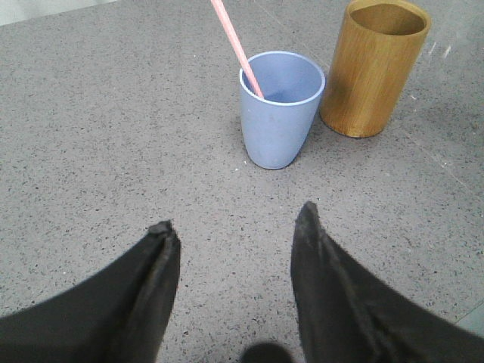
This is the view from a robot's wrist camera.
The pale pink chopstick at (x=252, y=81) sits 34.5 cm from the camera.
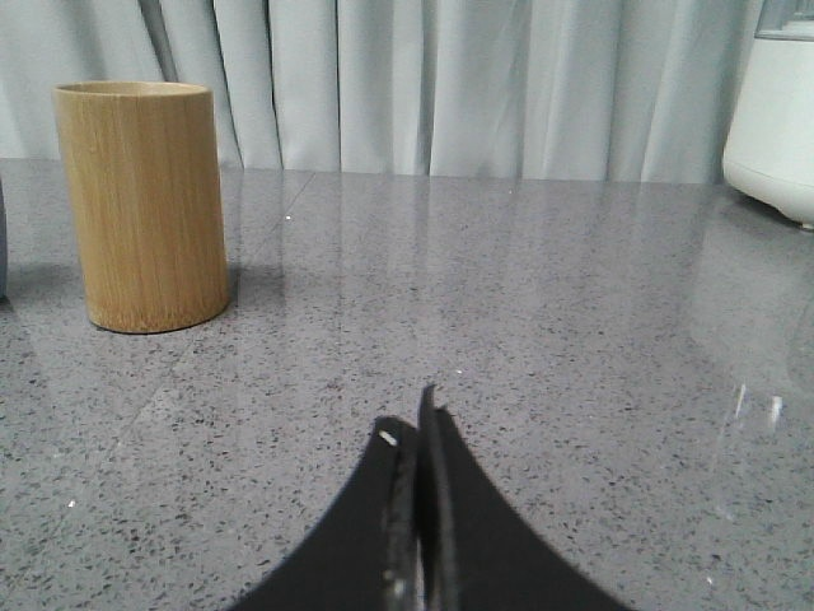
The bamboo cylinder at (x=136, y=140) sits 31.7 cm from the camera.
